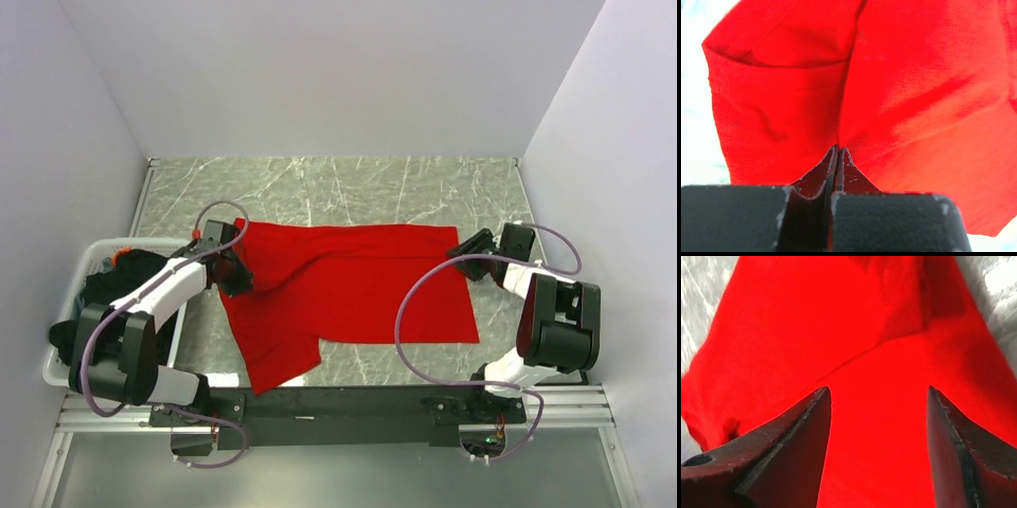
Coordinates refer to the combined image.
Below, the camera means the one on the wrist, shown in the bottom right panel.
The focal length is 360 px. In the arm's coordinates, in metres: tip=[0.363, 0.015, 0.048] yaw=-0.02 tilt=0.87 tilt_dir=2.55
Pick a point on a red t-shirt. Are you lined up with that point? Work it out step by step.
Red t-shirt: at (837, 309)
Going straight down, the gripper lands at: (928, 370)
Offset right in the picture ≈ -0.064 m
Offset up in the picture ≈ 0.016 m
Picture right, in the arm's axes = (cos(yaw), sin(yaw)) = (cos(-0.02), sin(-0.02)) = (1.000, -0.020)
Picture up, in the arm's axes = (-sin(yaw), cos(yaw)) = (0.020, 1.000)
Move = offset right × picture right + offset up × picture up = -0.064 × (1.000, -0.020) + 0.016 × (0.020, 1.000) = (-0.064, 0.017) m
New position = tip + move = (0.363, 0.015) + (-0.064, 0.017) = (0.299, 0.032) m
Distance to move = √((-0.064)² + 0.017²) = 0.066 m
Lined up (within 0.02 m)? 0.066 ≥ 0.02, so no
